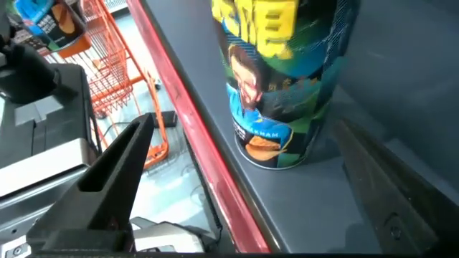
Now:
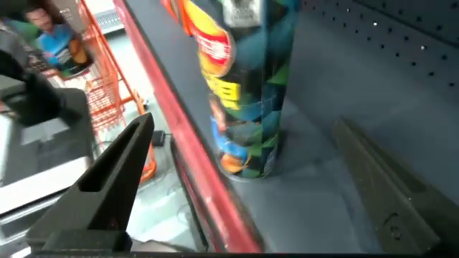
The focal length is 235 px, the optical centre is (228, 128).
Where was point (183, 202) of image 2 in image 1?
[196, 183]
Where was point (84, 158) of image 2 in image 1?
[81, 141]
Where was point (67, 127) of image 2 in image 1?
[62, 106]
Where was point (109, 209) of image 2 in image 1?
on the gripper
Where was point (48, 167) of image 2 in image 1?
[42, 149]
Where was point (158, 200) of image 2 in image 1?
[171, 181]
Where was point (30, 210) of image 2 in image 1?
[23, 196]
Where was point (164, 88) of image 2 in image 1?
[162, 56]
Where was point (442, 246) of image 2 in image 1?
on the gripper
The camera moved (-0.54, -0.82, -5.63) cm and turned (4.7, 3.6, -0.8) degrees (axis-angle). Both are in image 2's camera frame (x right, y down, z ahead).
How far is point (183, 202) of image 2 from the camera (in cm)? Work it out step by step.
Same point in image 1: (196, 183)
Lens distortion: small
Corrected for the turn = (196, 183) rotated by (-4.7, -3.6, 0.8) degrees = (179, 204)
Disparity in x = 179 − 183 = -4 px, too small to triangulate
Estimated depth ≈ 121.3 cm
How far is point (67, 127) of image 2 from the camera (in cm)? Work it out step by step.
Same point in image 1: (62, 106)
Lens distortion: small
Corrected for the turn = (62, 106) rotated by (-4.7, -3.6, 0.8) degrees = (40, 122)
Disparity in x = 40 − 67 = -27 px
Pixels from centre = 40 − 228 = -188 px
Depth = (focal length × move right − pixels from centre × move ahead) / disparity = (235 × (-0.54) − (-188) × (-5.63)) / (-27) = (-126.9 − 1058.44) / (-27) = -1185.34 / (-27) = 43.9 cm
